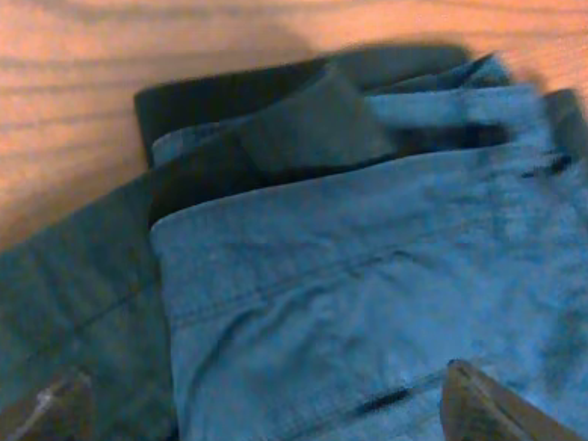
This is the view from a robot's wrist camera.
(1) Find the depth of the point at (268,61). In m, please. Digits only.
Solution: 0.27
(2) Give me the depth of the point at (528,413). In m, please. Digits only.
Solution: 0.08
(3) Tell me how far it is between the point at (378,46) and the point at (23,83). In m, please. Digits only.
Solution: 0.20
(4) What is the depth value of the point at (253,339) in m? Digits only.
Solution: 0.19
(5) The point at (461,293) from the point at (268,61), distance in m? Digits only.
Solution: 0.16
